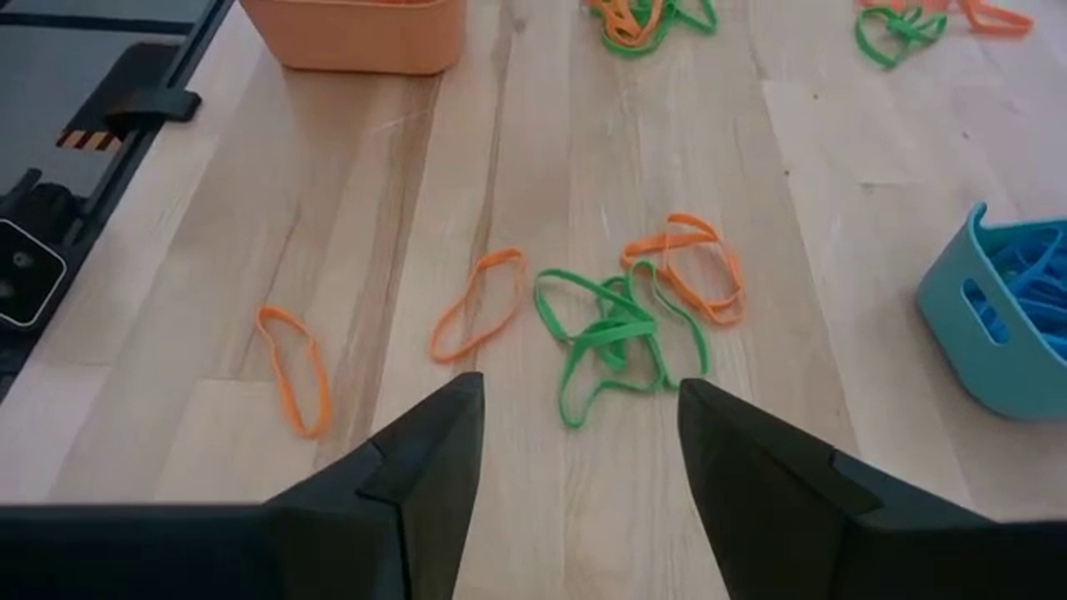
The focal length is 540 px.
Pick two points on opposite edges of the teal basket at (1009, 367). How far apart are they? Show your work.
Actual size ≈ 9.5 cm
Opposite edges: (991, 227), (993, 410)
Apparent size = sqrt((993 - 991)^2 + (410 - 227)^2) = 183 px
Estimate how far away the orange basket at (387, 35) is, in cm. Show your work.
Actual size ≈ 13.6 cm
Opposite edges: (264, 37), (464, 37)
Apparent size = 464 - 264 = 200 px
Depth = focal length * actual size / apparent size = 540 * 13.6 / 200 = 36.7 cm
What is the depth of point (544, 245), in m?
0.32
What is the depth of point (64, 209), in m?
0.30
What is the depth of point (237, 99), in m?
0.38
